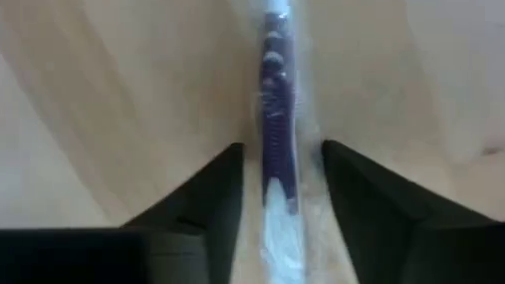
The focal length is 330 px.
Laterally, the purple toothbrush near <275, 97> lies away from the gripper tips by 6 mm to the left.
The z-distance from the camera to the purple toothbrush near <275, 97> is 96 mm.
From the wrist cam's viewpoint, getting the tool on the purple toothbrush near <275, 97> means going up.
